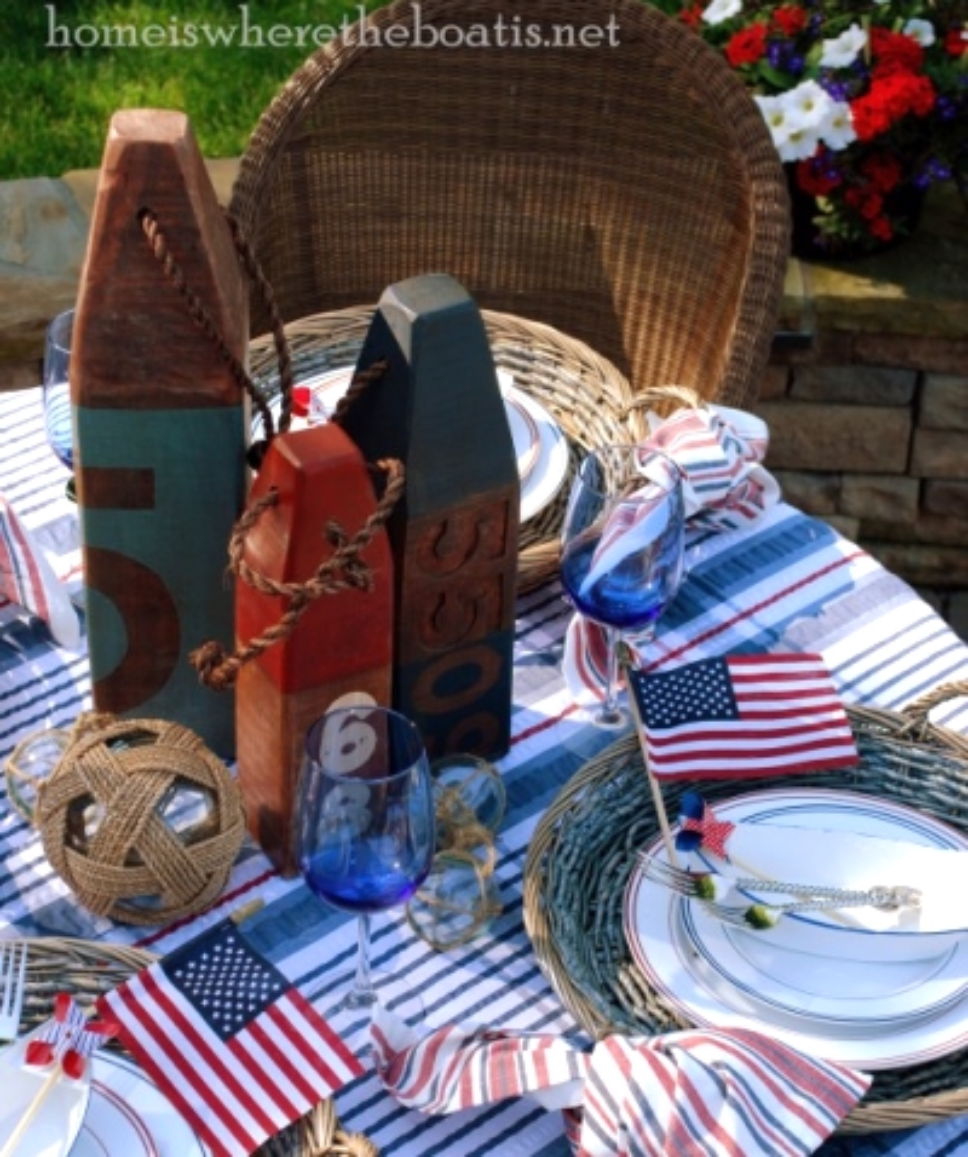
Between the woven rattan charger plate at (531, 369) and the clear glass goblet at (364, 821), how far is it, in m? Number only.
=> 0.83
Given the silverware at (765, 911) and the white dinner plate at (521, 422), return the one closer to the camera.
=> silverware
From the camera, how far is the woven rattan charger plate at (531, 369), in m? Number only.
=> 2.64
